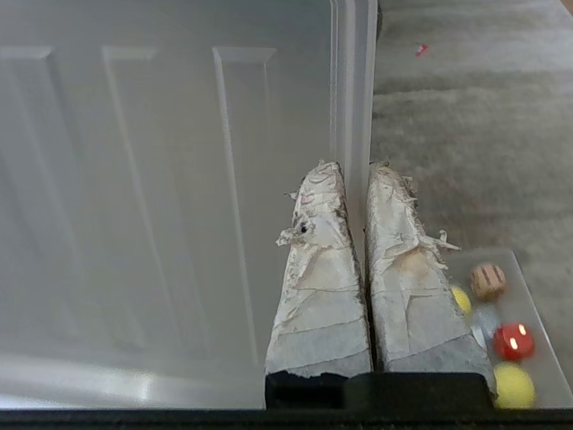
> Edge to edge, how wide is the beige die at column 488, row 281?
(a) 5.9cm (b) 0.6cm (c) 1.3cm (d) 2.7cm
a
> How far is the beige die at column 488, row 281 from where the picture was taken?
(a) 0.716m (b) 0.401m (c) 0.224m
a
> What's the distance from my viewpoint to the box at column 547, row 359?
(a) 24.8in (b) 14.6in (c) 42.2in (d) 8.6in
a
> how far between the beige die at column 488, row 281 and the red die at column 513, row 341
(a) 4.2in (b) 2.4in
a
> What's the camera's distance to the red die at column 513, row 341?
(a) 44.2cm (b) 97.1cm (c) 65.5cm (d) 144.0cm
c
